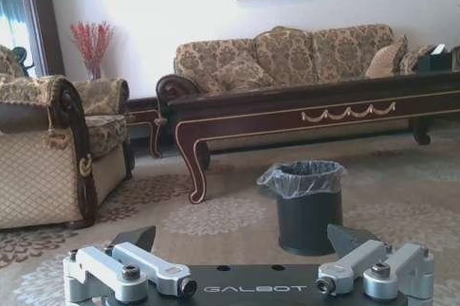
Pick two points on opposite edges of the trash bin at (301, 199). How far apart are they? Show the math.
Physical span ≈ 33.2 cm
Edges: (301, 161), (301, 254)
Span in the image = 254 - 161 = 93 px
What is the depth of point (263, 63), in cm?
345.1
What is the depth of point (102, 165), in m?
1.91
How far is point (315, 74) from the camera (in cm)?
346.8
